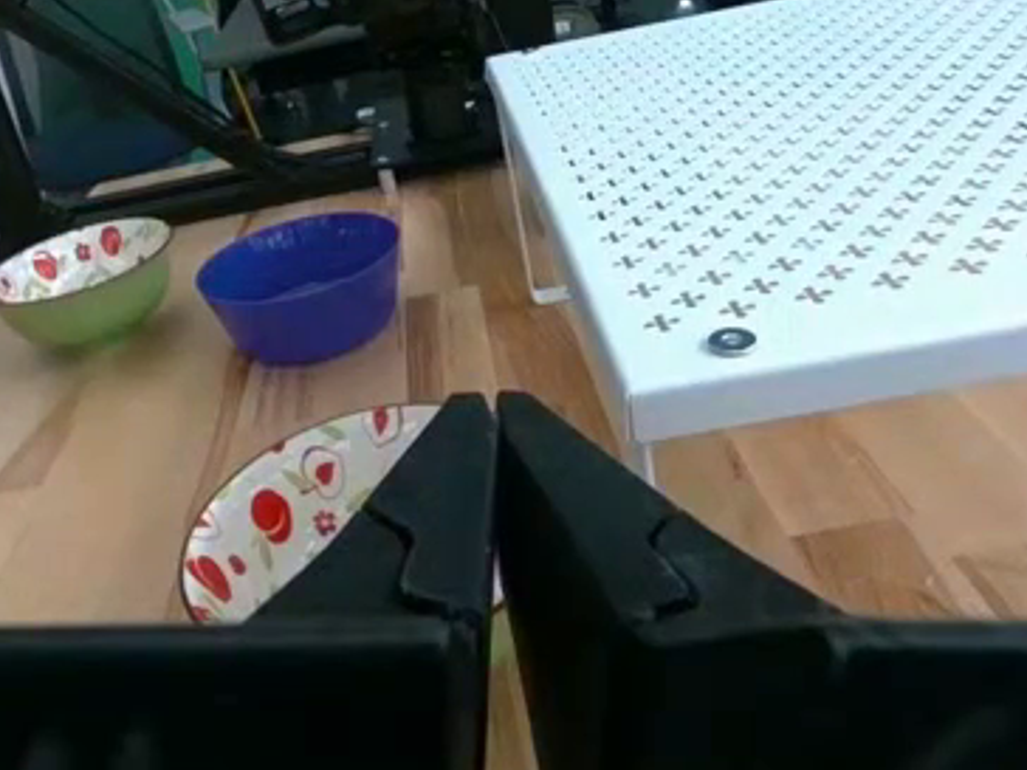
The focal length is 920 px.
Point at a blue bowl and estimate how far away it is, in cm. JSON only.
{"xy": [328, 255], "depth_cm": 57.6}
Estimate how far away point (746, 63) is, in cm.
35.9
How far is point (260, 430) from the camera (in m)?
0.451
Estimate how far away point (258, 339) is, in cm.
49.5
